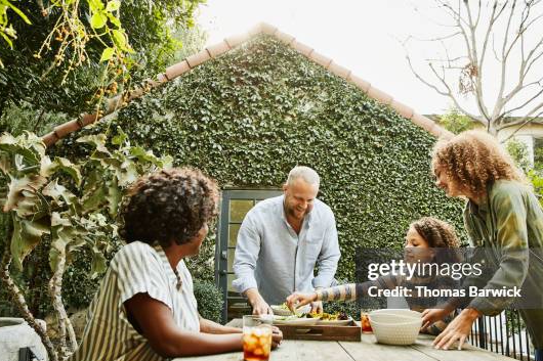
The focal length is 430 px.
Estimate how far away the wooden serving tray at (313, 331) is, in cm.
187.9
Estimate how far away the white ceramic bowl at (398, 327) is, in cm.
177.0
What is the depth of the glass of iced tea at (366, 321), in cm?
217.6
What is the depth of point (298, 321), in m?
1.892
